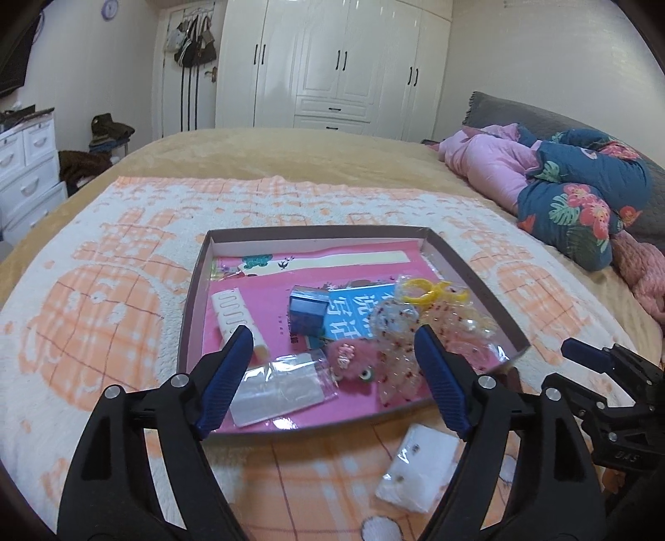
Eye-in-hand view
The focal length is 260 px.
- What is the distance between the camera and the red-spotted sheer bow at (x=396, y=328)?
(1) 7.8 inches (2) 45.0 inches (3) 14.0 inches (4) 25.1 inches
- 1
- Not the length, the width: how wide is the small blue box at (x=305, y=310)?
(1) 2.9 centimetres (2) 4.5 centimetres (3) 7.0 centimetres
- 1
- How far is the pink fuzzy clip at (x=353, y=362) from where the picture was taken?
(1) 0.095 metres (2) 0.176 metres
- 2
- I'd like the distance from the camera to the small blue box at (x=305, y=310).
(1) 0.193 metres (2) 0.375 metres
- 1
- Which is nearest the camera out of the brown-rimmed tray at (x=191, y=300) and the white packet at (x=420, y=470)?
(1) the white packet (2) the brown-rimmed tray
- 1
